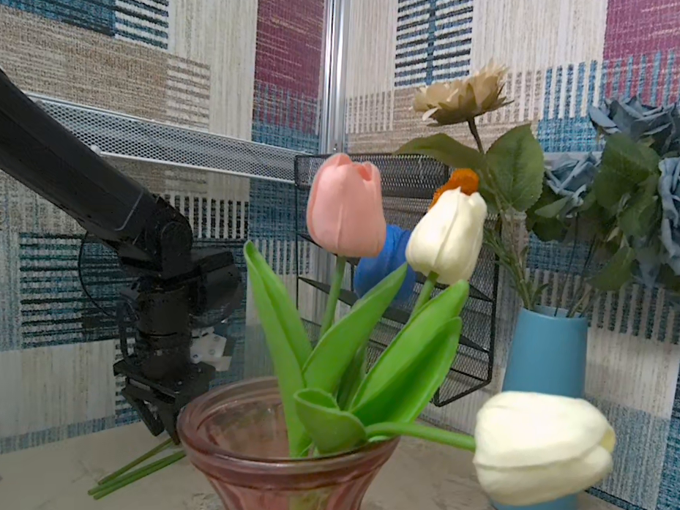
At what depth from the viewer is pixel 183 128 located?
797 mm

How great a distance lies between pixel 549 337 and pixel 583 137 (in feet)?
0.900

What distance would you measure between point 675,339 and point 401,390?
49.8cm

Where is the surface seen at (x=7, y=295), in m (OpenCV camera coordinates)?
(-0.421, 0.053, 0.706)

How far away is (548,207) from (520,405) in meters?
0.360

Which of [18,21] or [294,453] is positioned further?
[18,21]

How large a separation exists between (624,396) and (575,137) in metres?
0.318

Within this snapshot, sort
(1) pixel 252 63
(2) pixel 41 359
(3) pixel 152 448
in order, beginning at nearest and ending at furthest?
(3) pixel 152 448 < (2) pixel 41 359 < (1) pixel 252 63

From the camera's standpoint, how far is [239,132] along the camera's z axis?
0.883 meters

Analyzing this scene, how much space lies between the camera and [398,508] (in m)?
0.527

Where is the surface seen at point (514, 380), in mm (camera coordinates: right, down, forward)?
(189, 128, 503)

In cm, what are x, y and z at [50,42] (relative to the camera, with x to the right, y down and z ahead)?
(-36.0, -24.8, 71.3)

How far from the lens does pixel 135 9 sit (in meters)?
0.771

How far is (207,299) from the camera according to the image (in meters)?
0.610

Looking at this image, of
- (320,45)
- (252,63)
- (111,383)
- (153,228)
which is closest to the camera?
(153,228)

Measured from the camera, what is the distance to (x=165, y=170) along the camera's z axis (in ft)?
2.654

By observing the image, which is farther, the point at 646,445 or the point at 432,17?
the point at 432,17

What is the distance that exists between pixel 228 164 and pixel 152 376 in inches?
14.28

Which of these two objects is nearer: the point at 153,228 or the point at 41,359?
the point at 153,228

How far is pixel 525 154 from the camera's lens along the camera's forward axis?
471mm

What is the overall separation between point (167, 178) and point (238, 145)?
120mm

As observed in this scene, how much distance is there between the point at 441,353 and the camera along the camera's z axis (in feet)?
0.627

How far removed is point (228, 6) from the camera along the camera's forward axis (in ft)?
2.799
